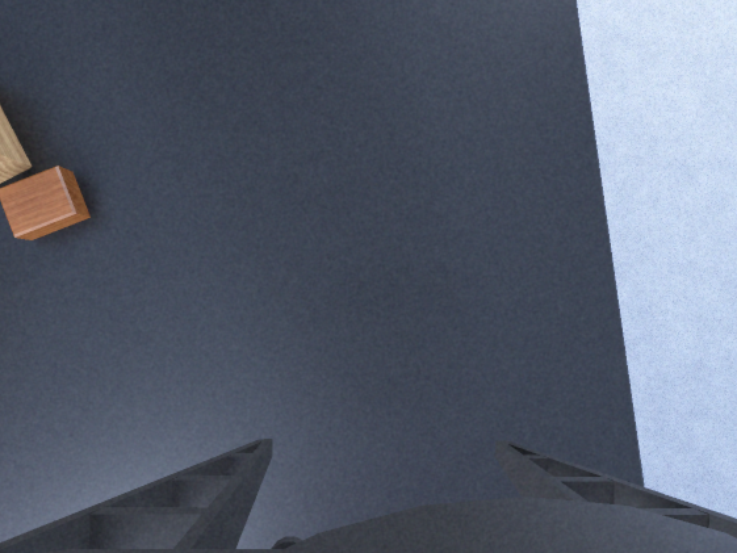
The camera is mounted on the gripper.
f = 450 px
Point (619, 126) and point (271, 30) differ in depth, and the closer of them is point (271, 30).
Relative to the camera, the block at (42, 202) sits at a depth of 23cm.
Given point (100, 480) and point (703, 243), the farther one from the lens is point (703, 243).
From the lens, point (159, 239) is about 25cm away.
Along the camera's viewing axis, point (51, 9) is 25cm out.
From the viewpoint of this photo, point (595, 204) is 25cm away.
